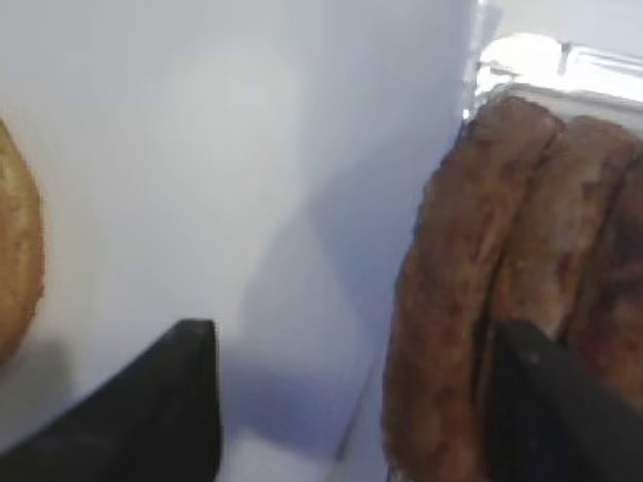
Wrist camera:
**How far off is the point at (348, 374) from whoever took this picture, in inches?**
8.9in

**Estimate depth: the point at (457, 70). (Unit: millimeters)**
223mm

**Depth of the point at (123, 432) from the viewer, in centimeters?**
8.5cm

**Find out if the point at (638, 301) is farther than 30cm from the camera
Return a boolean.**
False

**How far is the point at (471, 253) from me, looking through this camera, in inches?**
5.8in

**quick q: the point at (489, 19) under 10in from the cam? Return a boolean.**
True

